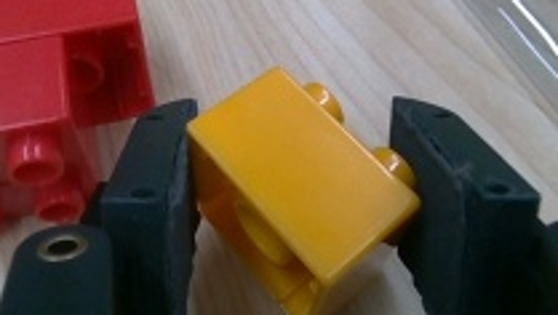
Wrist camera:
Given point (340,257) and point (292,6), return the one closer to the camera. point (340,257)
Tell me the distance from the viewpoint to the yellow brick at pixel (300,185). 0.074 m
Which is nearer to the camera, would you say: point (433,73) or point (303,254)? point (303,254)
